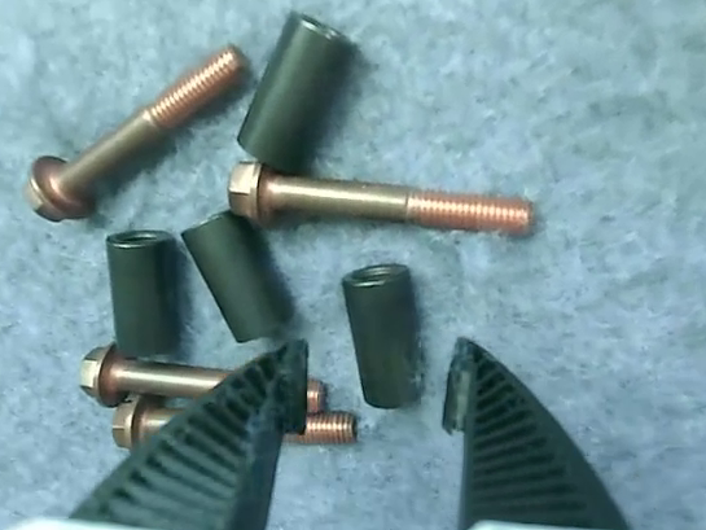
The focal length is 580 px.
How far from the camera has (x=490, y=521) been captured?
0.263 ft

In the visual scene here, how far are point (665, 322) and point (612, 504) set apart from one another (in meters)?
0.070

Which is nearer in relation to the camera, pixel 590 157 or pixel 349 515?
pixel 590 157

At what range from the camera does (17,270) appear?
0.194m

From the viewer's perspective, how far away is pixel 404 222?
0.145 meters

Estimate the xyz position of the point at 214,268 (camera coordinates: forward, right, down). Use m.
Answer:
(0.156, -0.037, 0.001)

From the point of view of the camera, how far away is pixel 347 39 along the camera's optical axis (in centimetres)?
14.2

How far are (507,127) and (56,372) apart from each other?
0.167m

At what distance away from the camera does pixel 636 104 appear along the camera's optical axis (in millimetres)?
128

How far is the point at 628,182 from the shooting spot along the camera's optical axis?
0.133m

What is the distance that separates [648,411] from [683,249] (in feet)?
0.138

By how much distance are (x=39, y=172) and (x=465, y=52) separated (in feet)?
0.395

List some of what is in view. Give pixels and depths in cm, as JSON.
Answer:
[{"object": "bolts", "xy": [377, 201], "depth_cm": 14.3}]

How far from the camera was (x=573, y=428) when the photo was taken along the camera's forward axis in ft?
0.505

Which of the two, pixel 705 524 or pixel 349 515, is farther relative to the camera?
pixel 349 515

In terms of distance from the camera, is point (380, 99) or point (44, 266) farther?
point (44, 266)

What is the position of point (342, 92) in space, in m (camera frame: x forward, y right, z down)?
(0.147, -0.003, -0.044)

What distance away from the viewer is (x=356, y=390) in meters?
0.170
